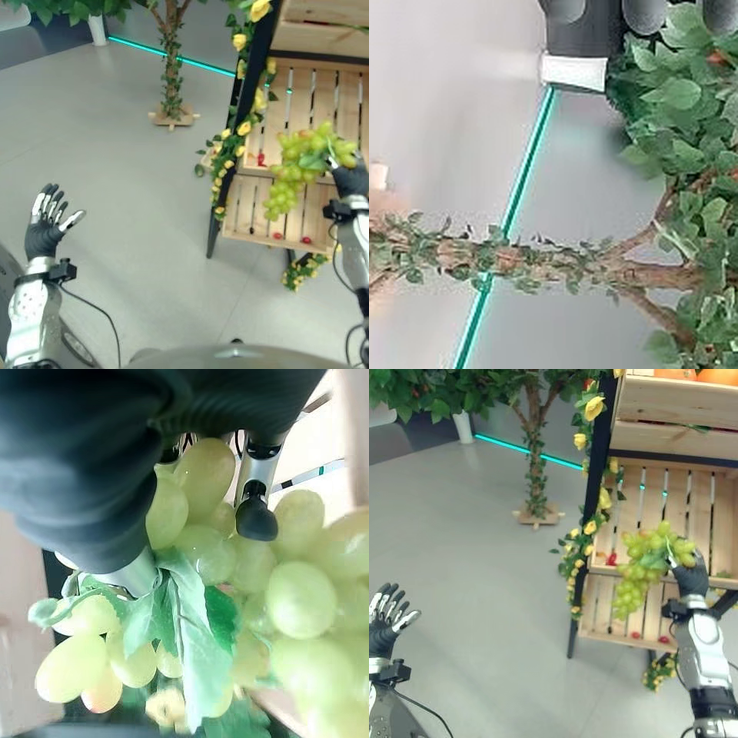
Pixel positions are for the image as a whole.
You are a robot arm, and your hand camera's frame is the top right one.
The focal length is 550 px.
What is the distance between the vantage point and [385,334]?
0.80 m

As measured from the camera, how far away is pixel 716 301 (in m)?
0.54

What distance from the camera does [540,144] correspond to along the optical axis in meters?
1.45

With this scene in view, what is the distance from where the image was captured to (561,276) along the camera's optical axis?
2.083 feet

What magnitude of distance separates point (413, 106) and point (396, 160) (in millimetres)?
83

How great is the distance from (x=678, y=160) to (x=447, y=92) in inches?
16.55

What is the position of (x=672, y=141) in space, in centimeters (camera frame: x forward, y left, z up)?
(67.4, -14.5, 5.4)

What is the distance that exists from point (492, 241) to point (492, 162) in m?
0.52

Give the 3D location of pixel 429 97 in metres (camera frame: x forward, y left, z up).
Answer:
(0.859, 0.166, 0.123)

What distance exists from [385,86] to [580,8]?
1.939 ft

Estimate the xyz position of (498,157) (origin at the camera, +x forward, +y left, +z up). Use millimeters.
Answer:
(1203, 106, 56)

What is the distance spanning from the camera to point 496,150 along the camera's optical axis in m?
1.20

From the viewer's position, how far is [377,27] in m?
0.71

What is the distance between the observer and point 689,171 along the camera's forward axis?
2.160ft

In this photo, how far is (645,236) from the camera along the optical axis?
64.4cm

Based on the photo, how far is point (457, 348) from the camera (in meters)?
1.07
